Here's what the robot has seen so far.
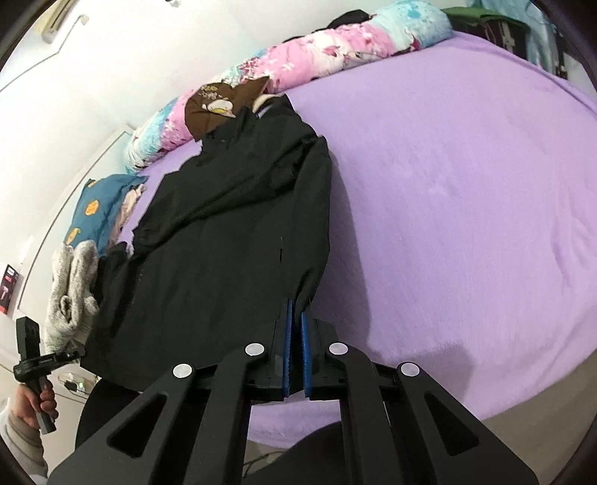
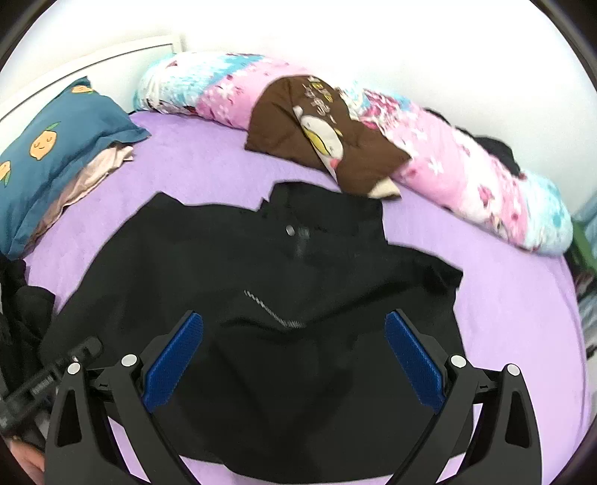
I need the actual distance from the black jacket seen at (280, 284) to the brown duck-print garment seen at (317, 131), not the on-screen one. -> 39.4 cm
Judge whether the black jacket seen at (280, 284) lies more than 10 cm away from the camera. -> Yes
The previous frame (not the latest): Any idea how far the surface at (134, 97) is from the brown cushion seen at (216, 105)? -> 96.3 cm
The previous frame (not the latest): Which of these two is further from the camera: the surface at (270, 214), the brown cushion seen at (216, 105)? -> The brown cushion seen at (216, 105)
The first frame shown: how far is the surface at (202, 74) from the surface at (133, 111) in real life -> 62.7 cm
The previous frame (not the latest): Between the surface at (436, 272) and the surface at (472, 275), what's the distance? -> 3.9 cm
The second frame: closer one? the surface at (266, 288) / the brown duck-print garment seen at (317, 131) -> The surface at (266, 288)
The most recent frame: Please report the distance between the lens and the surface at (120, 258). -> 25.9 cm
